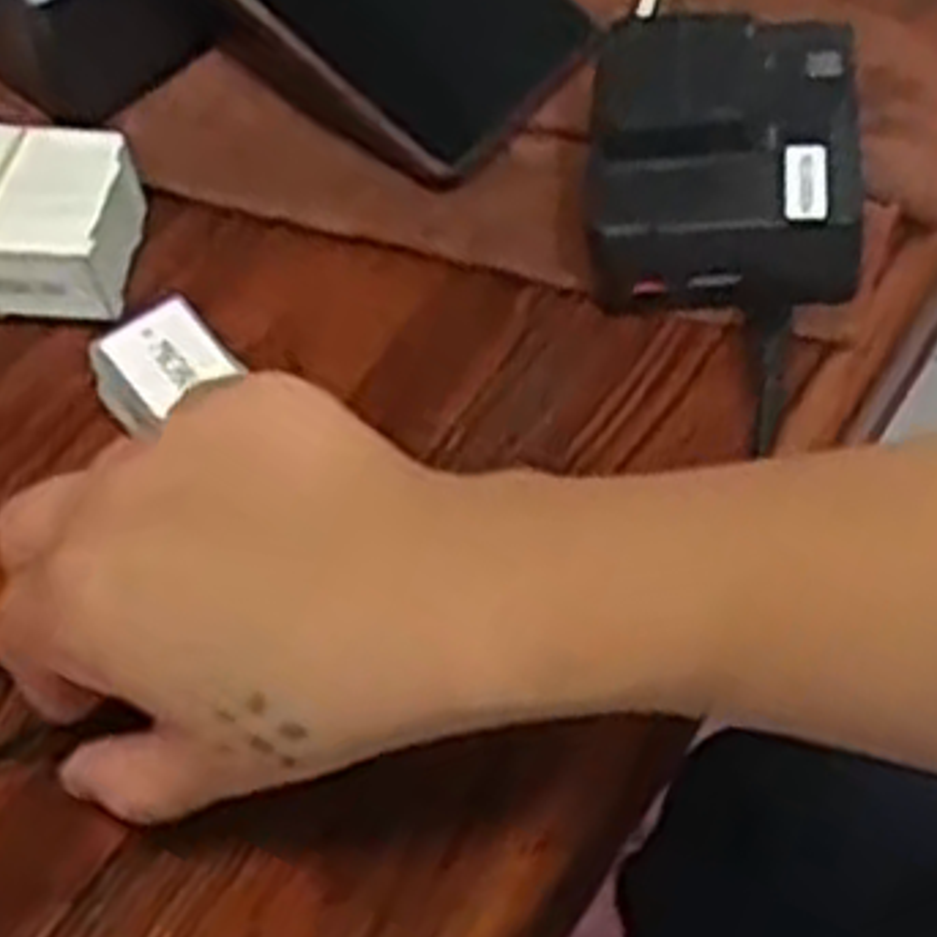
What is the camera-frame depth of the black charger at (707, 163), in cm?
48.0
